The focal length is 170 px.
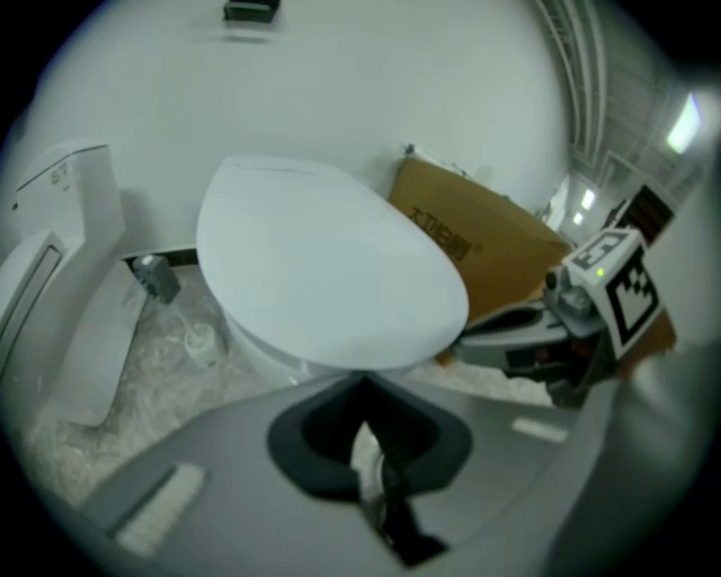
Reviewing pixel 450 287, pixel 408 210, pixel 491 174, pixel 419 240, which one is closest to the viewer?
pixel 450 287

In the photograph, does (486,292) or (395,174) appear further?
(395,174)

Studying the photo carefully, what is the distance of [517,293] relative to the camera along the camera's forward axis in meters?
0.400

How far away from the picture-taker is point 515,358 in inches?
3.84

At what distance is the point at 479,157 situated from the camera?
0.886 m

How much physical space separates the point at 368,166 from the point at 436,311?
820 mm

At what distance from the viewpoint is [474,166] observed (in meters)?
0.933

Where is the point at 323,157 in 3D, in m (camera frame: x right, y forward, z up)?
(-0.162, 0.597, 0.551)

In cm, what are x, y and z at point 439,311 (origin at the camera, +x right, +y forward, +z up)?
(7.7, 15.9, -2.3)

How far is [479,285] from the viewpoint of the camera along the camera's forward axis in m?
0.505

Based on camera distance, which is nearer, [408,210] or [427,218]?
[427,218]

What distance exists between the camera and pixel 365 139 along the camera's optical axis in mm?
603

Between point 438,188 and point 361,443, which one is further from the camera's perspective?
point 438,188

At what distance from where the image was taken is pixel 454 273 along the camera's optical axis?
0.236m

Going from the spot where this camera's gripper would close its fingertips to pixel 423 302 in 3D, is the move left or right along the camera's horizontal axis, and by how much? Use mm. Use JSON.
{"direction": "right", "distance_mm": 51}

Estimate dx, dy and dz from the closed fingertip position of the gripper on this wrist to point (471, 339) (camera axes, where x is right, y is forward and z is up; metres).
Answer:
(0.086, 0.019, 0.009)

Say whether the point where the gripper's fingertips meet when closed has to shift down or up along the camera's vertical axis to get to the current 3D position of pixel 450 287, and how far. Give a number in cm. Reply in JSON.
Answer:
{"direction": "up", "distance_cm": 5.5}

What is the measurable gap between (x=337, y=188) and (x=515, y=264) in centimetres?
53.1

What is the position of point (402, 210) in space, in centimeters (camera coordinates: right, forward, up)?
(19.5, 77.0, 38.3)

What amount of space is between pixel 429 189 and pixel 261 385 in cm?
93.7

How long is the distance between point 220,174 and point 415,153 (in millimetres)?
760

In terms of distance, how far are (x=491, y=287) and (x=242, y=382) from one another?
0.831 meters

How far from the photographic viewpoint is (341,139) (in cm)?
56.8

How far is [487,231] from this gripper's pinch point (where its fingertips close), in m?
0.577

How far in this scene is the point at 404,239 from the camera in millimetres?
258

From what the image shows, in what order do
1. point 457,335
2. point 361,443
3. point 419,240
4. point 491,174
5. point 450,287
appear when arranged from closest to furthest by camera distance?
1. point 457,335
2. point 450,287
3. point 419,240
4. point 361,443
5. point 491,174

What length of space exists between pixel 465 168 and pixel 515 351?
1.350 metres
